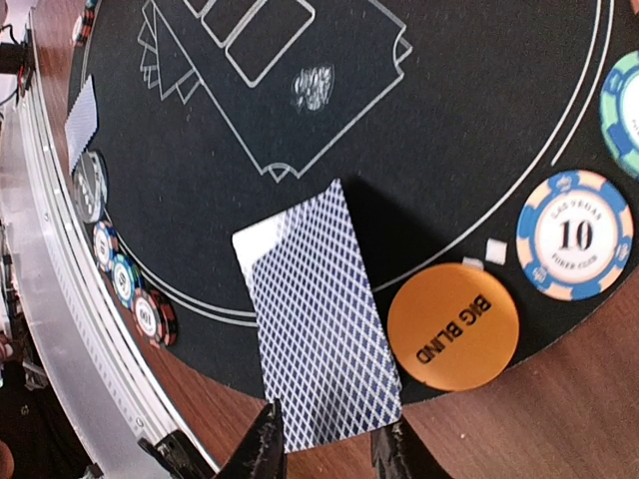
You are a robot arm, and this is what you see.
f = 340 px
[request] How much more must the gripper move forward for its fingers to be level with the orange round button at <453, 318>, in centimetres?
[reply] 2.7 cm
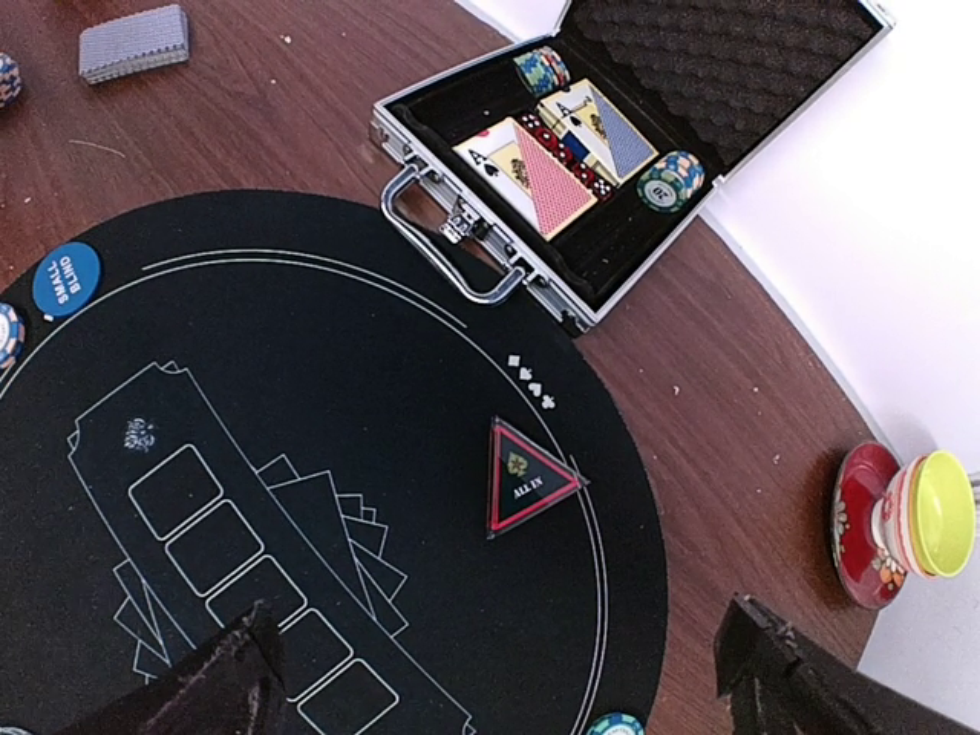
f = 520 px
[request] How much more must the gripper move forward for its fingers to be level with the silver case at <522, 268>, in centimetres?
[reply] 24.6 cm
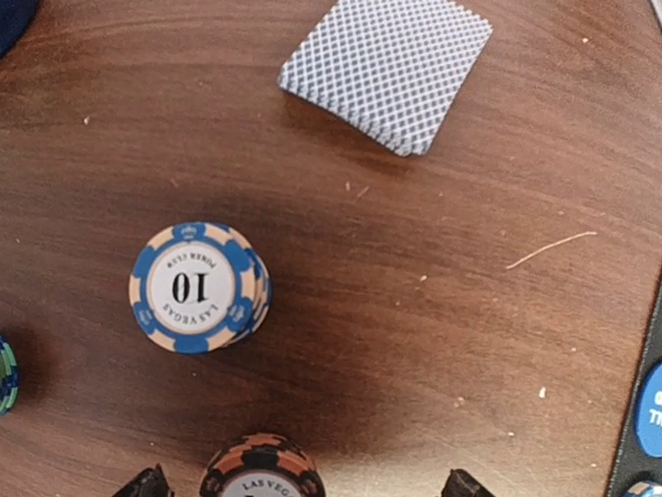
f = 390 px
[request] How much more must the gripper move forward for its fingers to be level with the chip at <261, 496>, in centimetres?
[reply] 0.9 cm
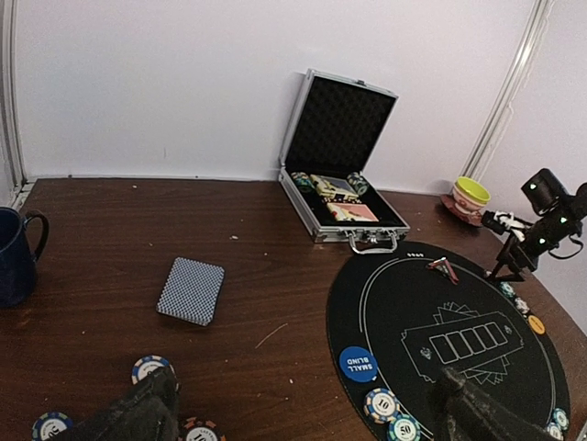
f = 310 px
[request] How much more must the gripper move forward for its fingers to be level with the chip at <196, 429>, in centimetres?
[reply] 6.0 cm
